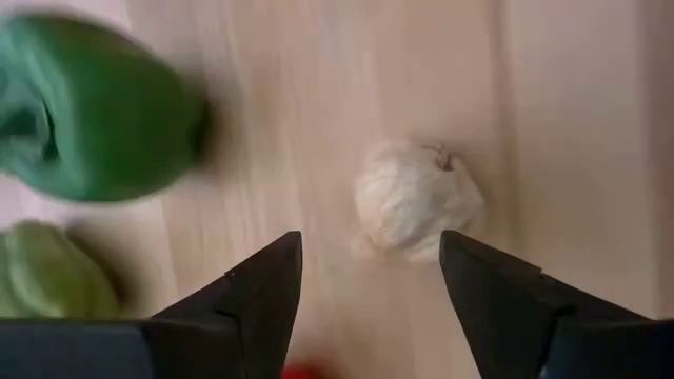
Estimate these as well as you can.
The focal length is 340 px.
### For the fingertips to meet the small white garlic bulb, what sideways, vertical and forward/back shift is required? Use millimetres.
19 millimetres to the right, 11 millimetres up, 19 millimetres forward

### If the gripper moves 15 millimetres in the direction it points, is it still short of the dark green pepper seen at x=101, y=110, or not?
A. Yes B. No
A

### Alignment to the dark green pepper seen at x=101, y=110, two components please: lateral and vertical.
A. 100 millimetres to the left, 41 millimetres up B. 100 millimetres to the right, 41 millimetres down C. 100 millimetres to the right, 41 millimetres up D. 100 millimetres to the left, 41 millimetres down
A

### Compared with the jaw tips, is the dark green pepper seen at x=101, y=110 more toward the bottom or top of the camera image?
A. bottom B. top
B

